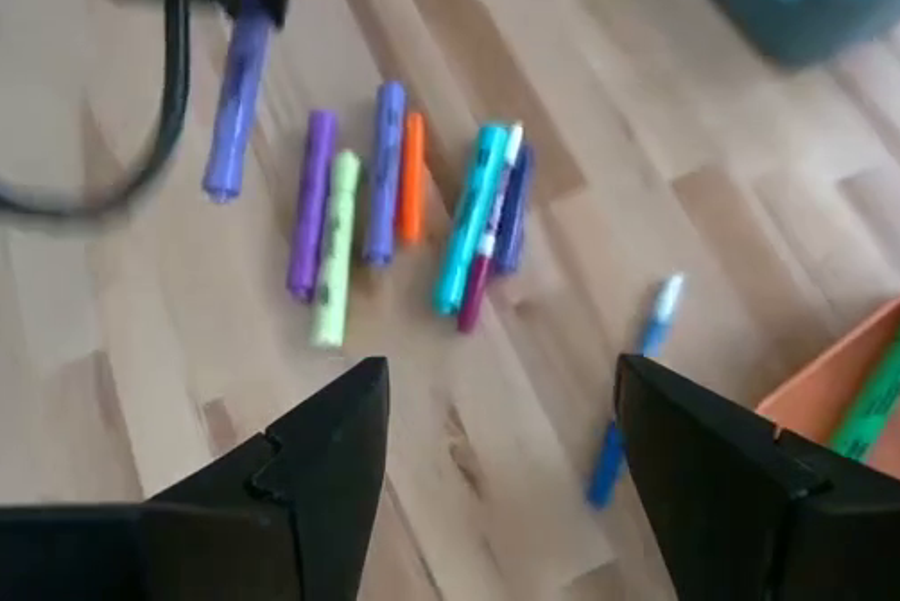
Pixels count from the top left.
Query: Give me the side offset to the green marker seen at (x=882, y=386), measured from the fingertips. Measure in centimetres. Leave out the unit. Count right as positive.
Result: 21.4
Query: Vertical misalignment, gripper frame, to the green marker seen at (x=882, y=386): how much and which way? Measure in centimetres. Leave out the unit. Use signs: + is up.
Result: -10.2
Query: Along the direction of approach, how far does the green marker seen at (x=882, y=386) lie ahead of the tips? Measure in centimetres. Leave out the unit.
Result: 16.6
